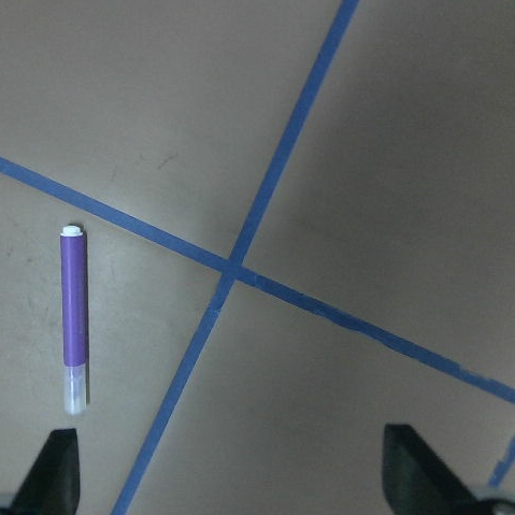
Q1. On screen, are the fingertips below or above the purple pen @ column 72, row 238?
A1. below

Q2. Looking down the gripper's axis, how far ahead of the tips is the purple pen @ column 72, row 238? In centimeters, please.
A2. 18.5

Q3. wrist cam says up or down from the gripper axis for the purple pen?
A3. up

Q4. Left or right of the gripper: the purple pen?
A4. left

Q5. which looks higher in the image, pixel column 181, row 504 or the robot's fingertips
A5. the robot's fingertips

